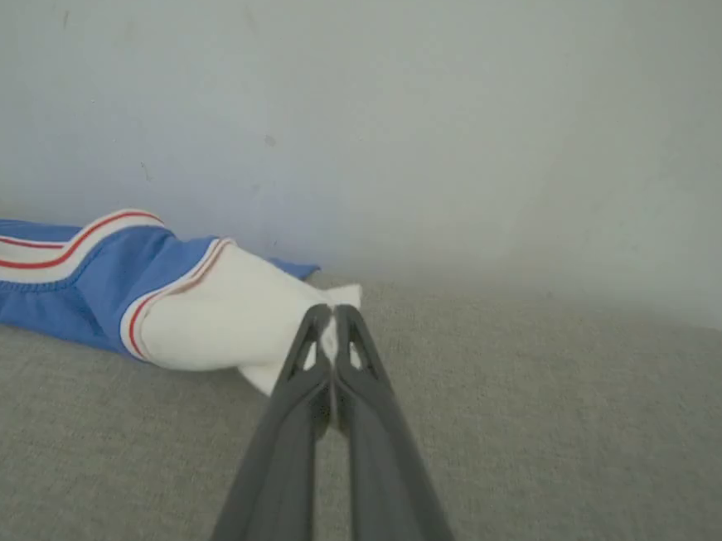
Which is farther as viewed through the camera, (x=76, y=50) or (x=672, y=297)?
(x=672, y=297)

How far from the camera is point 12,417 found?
0.630 ft

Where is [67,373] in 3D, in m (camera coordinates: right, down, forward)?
(-0.163, 0.057, 0.215)

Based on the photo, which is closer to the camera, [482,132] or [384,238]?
[482,132]

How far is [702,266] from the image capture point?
1.261 feet

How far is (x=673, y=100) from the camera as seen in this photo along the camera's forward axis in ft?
0.945

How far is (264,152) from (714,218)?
37.8cm

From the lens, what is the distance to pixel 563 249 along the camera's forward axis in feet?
1.276

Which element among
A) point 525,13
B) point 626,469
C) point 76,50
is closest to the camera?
point 626,469

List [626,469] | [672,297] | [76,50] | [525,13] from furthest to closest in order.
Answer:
1. [672,297]
2. [76,50]
3. [525,13]
4. [626,469]

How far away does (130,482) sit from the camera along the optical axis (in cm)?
17.7

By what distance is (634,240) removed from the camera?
1.226 feet

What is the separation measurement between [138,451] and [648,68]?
14.92 inches

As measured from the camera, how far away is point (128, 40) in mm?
290

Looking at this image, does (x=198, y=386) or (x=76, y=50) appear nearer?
(x=198, y=386)

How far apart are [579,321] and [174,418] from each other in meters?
0.269

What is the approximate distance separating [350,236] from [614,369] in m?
0.238

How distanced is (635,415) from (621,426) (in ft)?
0.048

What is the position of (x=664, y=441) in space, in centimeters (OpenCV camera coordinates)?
(16.6, 9.4, 23.3)

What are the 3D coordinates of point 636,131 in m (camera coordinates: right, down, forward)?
(0.199, -0.102, 0.306)

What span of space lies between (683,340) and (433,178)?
21.7cm

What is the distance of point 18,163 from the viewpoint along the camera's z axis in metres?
0.379

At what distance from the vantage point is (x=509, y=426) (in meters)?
0.227
